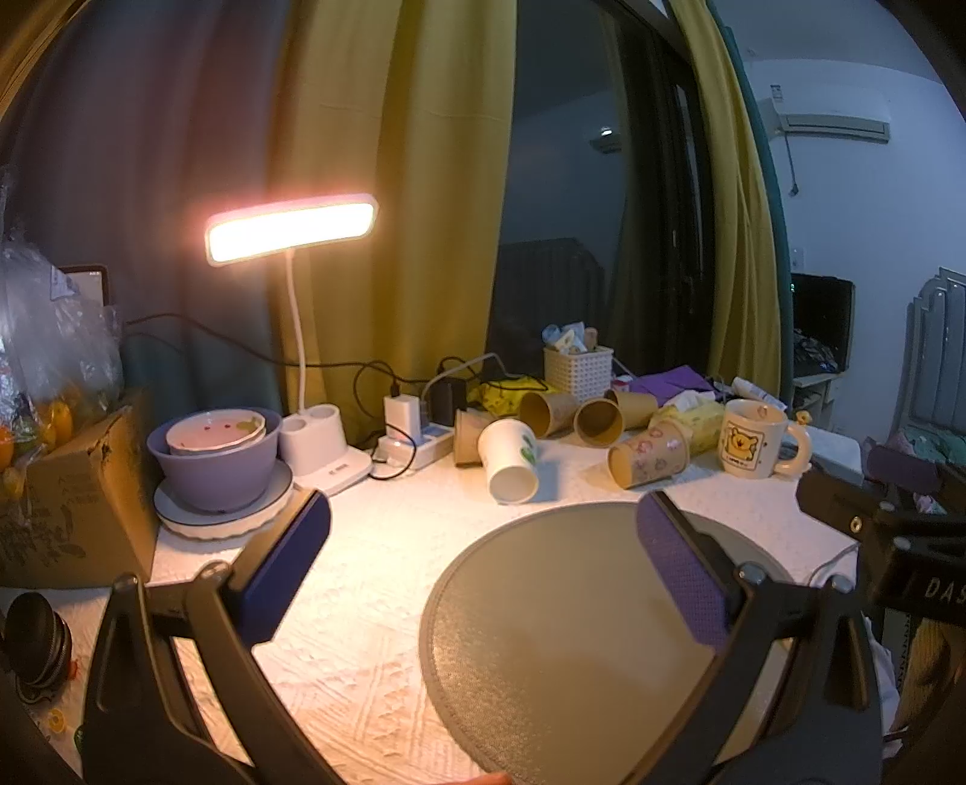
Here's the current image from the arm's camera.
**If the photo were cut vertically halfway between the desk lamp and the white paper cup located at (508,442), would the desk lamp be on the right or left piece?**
left

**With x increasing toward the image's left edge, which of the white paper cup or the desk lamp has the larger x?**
the desk lamp

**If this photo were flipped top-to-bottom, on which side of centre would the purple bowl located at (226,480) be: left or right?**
left

